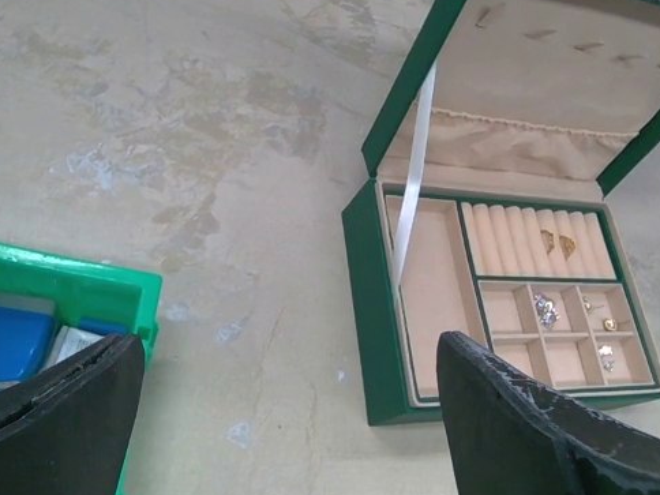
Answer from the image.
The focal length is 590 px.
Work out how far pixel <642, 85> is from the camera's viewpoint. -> 0.439 meters
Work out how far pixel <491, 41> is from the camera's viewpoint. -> 0.381 meters
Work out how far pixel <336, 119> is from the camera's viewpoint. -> 0.522 meters
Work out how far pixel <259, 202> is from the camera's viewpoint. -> 0.460 meters
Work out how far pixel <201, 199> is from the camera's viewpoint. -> 0.442 meters
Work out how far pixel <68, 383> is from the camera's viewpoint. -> 0.103 meters
